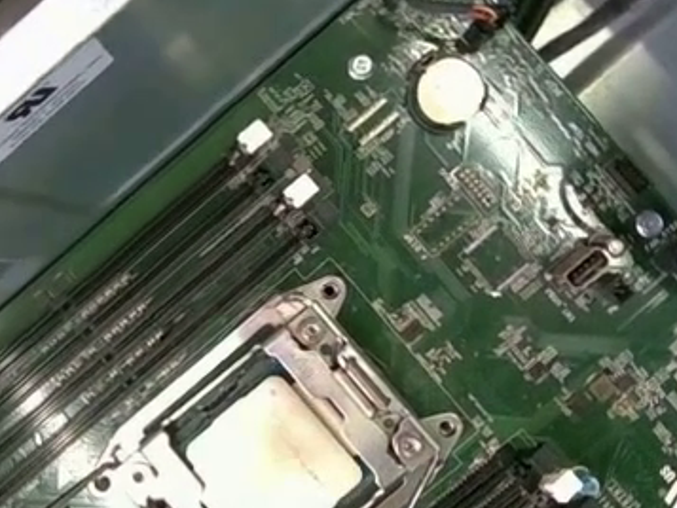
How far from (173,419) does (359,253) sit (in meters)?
0.077

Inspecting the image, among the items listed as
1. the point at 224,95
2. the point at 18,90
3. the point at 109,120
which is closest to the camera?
the point at 18,90

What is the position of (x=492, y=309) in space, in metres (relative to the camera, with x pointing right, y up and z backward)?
(0.047, -0.017, -0.240)

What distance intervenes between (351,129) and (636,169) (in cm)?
8.6

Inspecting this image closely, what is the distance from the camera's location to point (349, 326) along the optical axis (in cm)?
23.6

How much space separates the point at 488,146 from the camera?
0.240 meters

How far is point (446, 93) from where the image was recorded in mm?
233

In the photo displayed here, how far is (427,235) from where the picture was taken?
0.238 metres

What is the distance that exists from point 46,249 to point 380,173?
0.103 metres

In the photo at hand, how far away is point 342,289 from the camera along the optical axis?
235 mm

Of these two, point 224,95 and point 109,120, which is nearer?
point 109,120

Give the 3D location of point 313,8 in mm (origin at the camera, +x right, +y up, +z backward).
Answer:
(-7, 69, -214)

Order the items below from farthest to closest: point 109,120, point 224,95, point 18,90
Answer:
point 224,95, point 109,120, point 18,90

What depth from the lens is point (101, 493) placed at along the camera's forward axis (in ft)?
0.748

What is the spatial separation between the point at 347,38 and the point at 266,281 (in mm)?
79

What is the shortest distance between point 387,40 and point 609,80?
7.6 centimetres

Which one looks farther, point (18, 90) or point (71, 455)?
point (71, 455)

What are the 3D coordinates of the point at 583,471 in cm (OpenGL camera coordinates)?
(7.4, -6.6, -24.0)

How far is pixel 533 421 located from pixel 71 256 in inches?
6.01

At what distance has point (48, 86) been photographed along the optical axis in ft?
0.382

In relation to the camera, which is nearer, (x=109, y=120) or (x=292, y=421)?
(x=109, y=120)

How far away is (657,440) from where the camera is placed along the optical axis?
246 millimetres

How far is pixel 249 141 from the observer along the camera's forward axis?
0.704 feet
